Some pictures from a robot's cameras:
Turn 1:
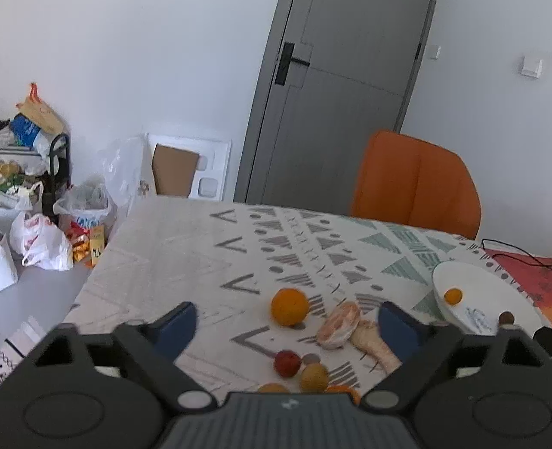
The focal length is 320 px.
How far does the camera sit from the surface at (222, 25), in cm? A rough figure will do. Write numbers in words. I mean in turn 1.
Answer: One hundred thirty-eight centimetres.
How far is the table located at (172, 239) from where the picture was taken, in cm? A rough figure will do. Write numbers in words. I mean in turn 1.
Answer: Forty-one centimetres.
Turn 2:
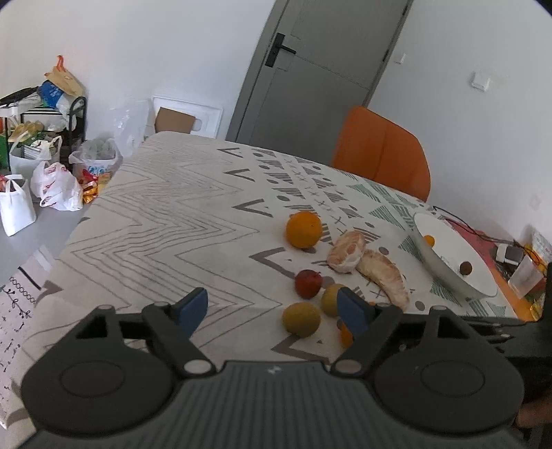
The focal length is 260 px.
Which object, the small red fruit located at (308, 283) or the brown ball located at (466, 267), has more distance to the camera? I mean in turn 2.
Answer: The brown ball.
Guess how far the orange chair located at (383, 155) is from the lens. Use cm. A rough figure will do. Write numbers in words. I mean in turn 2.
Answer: Eighty-five centimetres.
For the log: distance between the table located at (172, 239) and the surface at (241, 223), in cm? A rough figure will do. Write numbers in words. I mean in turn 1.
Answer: Twelve centimetres.
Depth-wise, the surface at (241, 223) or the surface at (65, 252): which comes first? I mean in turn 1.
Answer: The surface at (241, 223).
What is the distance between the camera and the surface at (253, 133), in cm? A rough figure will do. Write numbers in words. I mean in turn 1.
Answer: One hundred sixty-eight centimetres.
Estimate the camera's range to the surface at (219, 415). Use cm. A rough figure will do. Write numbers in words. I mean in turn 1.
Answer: Five centimetres.
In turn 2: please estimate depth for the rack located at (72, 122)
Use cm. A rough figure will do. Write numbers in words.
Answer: One hundred eight centimetres.
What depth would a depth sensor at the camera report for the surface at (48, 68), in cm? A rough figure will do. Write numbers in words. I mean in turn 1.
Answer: One hundred twenty-seven centimetres.
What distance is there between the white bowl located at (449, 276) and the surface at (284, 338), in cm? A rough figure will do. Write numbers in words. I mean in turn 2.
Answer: Twenty-six centimetres.
